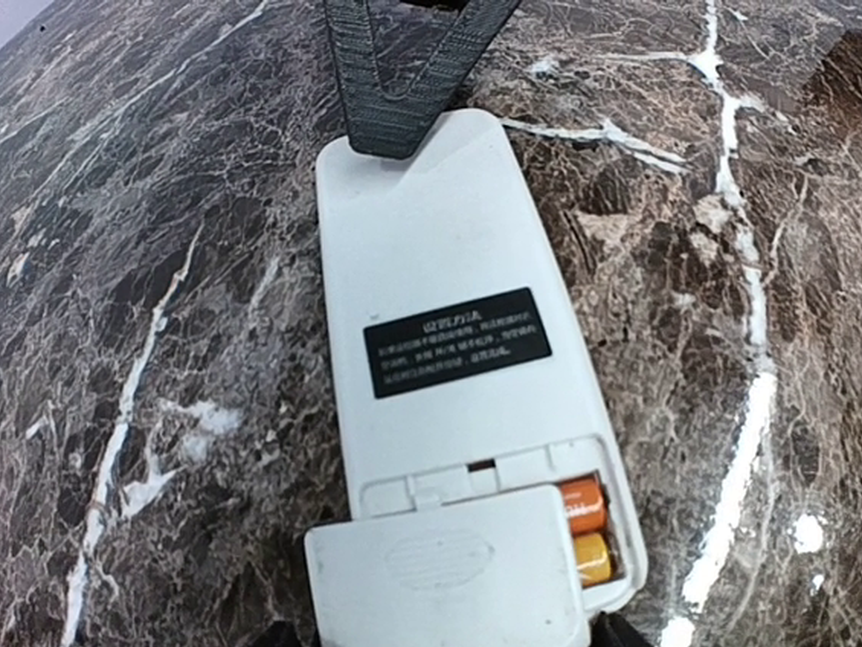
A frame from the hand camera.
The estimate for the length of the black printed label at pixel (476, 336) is 36mm.
